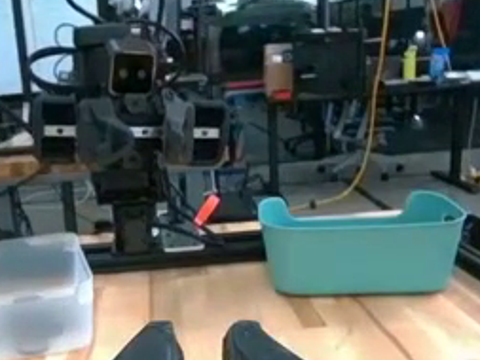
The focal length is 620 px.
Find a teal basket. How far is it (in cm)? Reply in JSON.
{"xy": [336, 254], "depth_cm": 61.7}
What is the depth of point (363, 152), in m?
4.435
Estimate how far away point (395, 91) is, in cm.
370.1
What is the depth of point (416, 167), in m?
4.543
